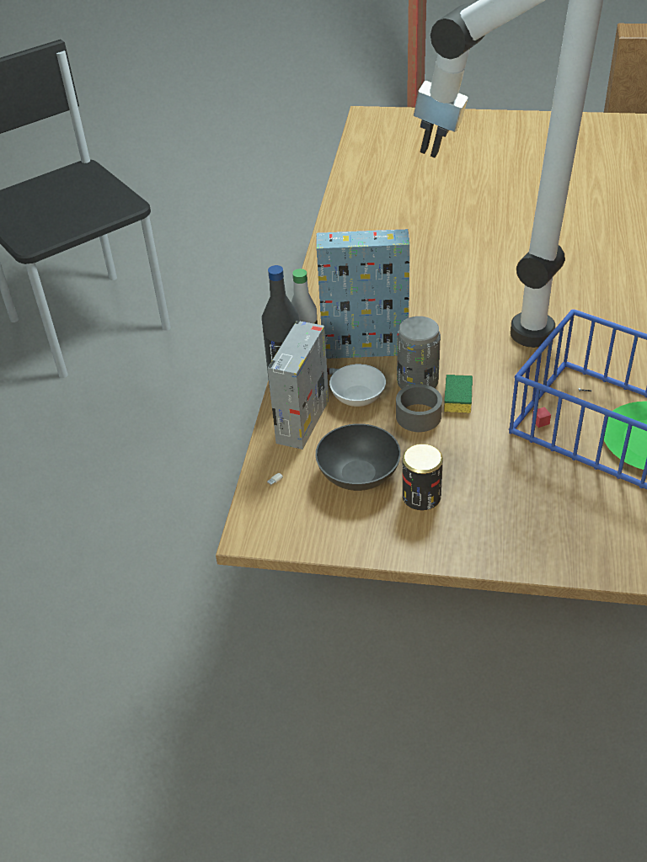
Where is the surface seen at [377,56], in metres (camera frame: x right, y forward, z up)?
(0.263, 4.813, 1.814)

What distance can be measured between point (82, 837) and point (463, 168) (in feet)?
6.415

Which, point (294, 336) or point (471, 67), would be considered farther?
point (471, 67)

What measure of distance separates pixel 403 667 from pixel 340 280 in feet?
3.018

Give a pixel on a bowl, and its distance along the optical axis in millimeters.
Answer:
(357,385), 2133 millimeters

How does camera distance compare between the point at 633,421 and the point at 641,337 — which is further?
the point at 641,337

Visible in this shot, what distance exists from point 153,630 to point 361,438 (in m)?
0.827

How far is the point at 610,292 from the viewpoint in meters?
2.338

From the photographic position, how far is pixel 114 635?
2.433 m

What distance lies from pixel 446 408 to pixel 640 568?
1.706ft

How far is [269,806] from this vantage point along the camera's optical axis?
2.100 m

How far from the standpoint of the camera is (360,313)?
2.124m

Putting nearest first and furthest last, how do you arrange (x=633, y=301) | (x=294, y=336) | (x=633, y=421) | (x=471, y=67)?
(x=633, y=421), (x=294, y=336), (x=633, y=301), (x=471, y=67)

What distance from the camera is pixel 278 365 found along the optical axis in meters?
1.884

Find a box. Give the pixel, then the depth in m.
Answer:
(363, 290), 2.083 m

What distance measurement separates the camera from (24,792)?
214.8cm

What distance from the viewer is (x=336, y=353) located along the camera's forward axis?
2.200m

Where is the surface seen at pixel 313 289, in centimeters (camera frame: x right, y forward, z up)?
(-2.3, 240.4, 34.3)

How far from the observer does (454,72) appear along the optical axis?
1.897m
